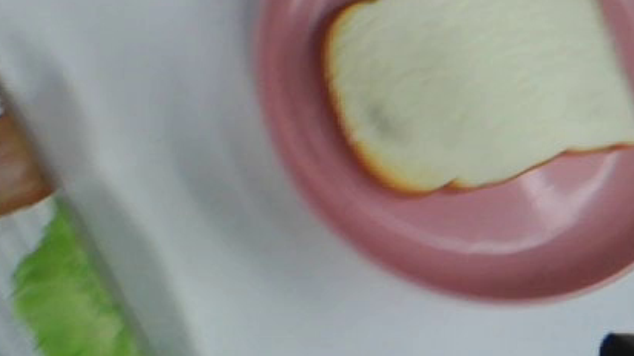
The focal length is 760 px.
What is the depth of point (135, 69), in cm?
35.0
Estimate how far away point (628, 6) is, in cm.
35.7
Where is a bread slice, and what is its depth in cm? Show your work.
Pixel: (475, 72)
Endpoints: (341, 123), (606, 30)
Apparent size = √((606 - 341)² + (123 - 30)²) = 281 px
Actual size ≈ 12.7 cm
Depth = focal length · actual size / apparent size = 760 · 12.7 / 281 = 34.3 cm
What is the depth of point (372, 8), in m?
0.328
